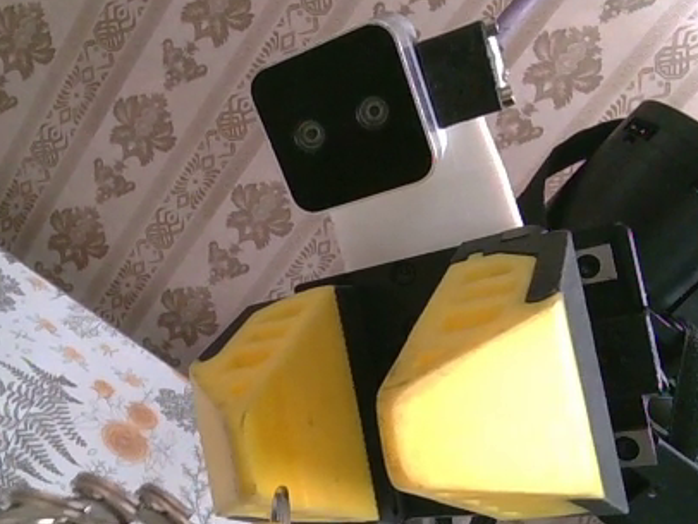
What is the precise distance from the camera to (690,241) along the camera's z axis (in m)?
0.226

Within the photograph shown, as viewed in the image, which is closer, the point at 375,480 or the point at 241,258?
the point at 375,480

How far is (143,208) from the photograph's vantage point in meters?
0.666

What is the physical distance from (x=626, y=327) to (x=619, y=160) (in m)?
0.087

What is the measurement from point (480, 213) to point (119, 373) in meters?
0.464

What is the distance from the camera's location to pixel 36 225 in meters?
0.676

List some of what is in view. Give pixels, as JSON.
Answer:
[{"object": "keyring", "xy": [282, 507]}]

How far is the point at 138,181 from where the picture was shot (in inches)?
25.97

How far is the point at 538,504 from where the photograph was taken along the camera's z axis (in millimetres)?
115

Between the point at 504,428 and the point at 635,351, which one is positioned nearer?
the point at 504,428

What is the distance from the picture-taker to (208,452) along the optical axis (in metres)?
0.123

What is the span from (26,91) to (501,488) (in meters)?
0.665

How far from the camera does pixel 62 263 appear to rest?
0.686m

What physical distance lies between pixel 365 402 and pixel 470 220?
0.056 meters

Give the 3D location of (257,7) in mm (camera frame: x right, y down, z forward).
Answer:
(-84, -228, 614)

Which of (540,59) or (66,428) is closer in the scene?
(66,428)

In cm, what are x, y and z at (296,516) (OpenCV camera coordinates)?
(-1.0, 4.8, 12.4)

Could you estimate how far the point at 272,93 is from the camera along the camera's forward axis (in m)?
0.184
